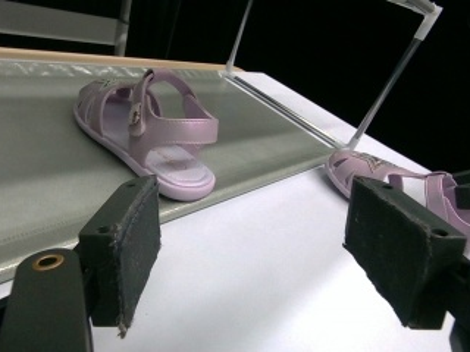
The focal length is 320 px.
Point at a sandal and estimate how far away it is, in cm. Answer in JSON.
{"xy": [157, 143], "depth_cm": 22.8}
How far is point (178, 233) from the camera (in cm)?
22.8
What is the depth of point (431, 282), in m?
0.071
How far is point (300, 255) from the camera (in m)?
0.249
